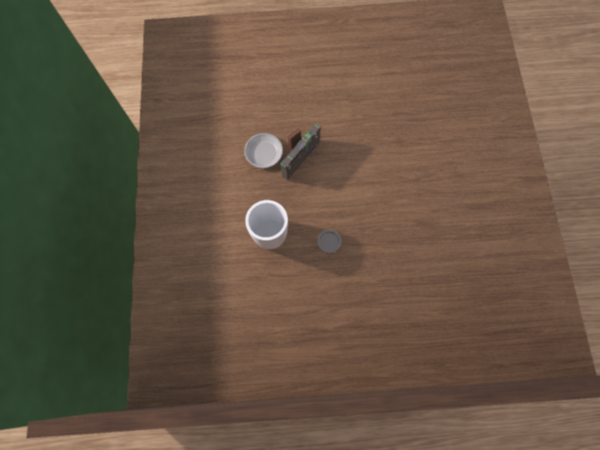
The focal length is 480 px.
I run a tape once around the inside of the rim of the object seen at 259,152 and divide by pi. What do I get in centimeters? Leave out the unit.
8.4
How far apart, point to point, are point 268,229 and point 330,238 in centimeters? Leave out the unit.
13.9
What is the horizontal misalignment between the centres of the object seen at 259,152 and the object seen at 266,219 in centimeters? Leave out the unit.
20.0
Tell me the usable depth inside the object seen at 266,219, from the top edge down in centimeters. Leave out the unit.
9.2
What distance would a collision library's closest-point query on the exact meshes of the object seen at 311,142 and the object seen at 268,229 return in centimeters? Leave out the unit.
9.1
